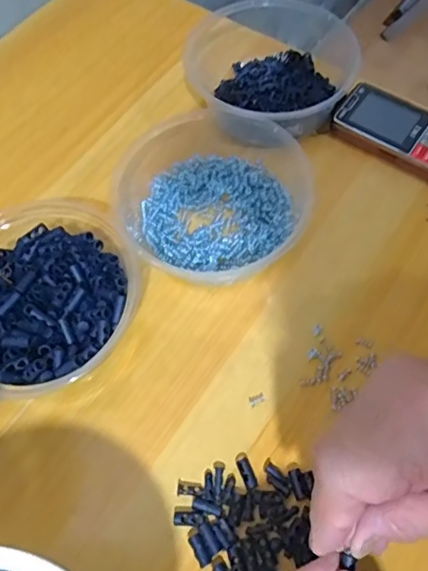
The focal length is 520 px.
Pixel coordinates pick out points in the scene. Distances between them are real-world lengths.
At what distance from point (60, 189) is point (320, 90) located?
9.64 inches

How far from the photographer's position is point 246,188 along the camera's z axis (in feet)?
1.357

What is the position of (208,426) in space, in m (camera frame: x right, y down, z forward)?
(-0.003, 0.094, 0.351)

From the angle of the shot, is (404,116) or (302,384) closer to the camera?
(302,384)

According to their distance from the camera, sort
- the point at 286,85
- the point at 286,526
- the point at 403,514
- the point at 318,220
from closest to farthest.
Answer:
the point at 403,514, the point at 286,526, the point at 318,220, the point at 286,85

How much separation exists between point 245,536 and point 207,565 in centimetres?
2.7

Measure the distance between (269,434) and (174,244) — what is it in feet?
0.518

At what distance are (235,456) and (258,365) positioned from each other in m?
0.063

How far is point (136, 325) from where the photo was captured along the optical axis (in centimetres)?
38.6

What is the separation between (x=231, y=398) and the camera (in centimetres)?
35.7

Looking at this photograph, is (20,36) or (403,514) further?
(20,36)

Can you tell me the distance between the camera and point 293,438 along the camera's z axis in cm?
34.3

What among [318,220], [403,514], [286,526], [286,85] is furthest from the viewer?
[286,85]

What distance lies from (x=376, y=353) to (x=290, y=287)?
0.078 m

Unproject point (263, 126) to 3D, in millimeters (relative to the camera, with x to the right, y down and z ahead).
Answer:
(38, -122, 390)

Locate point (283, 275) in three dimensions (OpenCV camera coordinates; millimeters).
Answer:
(52, -8, 388)

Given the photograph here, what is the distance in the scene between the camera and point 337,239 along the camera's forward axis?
0.398 m

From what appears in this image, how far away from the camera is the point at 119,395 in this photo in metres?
0.364

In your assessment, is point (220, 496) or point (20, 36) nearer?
point (220, 496)

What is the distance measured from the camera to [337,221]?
0.406m

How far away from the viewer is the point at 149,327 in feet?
1.264

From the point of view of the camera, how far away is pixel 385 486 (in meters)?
0.199

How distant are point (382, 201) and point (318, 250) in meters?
0.073
